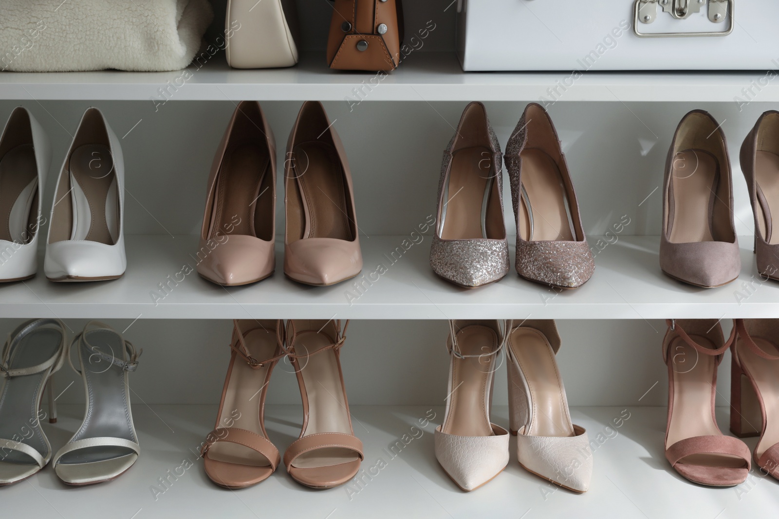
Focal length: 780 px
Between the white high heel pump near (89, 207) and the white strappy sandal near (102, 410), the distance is 0.212 metres.
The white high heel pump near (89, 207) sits 0.743 metres from the camera.
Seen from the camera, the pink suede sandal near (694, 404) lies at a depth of 0.815 metres.
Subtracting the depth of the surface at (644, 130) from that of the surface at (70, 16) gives -0.151 metres.
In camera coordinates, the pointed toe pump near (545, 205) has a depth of 0.768 metres.
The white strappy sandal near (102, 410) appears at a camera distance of 0.798 metres.
